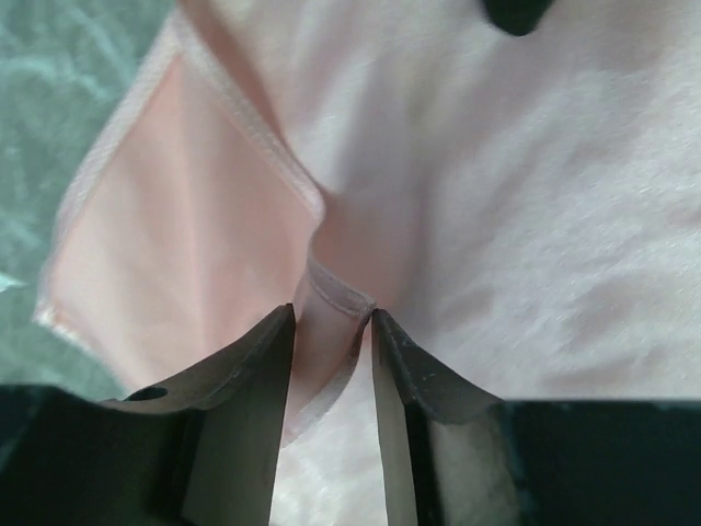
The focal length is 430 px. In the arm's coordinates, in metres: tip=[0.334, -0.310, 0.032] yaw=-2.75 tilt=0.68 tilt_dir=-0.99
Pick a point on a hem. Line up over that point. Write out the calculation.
Hem: pixel (334, 287)
Going straight down, the gripper lands at: (338, 306)
Error right in the picture ≈ -0.002 m
Error up in the picture ≈ 0.006 m
Picture right, in the arm's axes = (cos(yaw), sin(yaw)) = (cos(-2.75), sin(-2.75)) = (-0.924, -0.382)
Picture up, in the arm's axes = (-sin(yaw), cos(yaw)) = (0.382, -0.924)
Move = error right * picture right + error up * picture up = -0.002 * (-0.924, -0.382) + 0.006 * (0.382, -0.924) = (0.004, -0.005) m
New position = tip + move = (0.334, -0.310) + (0.004, -0.005) = (0.338, -0.315) m
Distance to move = sqrt(0.004^2 + (-0.005)^2) = 0.006 m
Lined up to begin with (within 0.02 m)? 0.006 < 0.02, so yes
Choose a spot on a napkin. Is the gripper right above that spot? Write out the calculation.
Napkin: pixel (526, 219)
Going straight down, the gripper lands at: (338, 306)
Error right in the picture ≈ 0.064 m
Error up in the picture ≈ 0.034 m
Picture right, in the arm's axes = (cos(yaw), sin(yaw)) = (cos(-2.75), sin(-2.75)) = (-0.924, -0.382)
Picture up, in the arm's axes = (-sin(yaw), cos(yaw)) = (0.382, -0.924)
Move = error right * picture right + error up * picture up = 0.064 * (-0.924, -0.382) + 0.034 * (0.382, -0.924) = (-0.046, -0.056) m
New position = tip + move = (0.334, -0.310) + (-0.046, -0.056) = (0.288, -0.366) m
Distance to move = sqrt((-0.046)^2 + (-0.056)^2) = 0.072 m
Lined up (within 0.02 m)? 0.072 >= 0.02, so no
